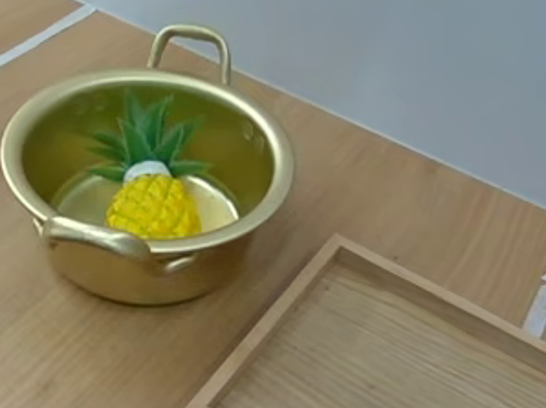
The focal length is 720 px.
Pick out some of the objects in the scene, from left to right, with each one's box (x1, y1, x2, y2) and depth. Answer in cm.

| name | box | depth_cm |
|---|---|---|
| gold metal pot | [0, 26, 293, 306] | 43.7 |
| yellow toy pineapple | [92, 93, 207, 240] | 39.5 |

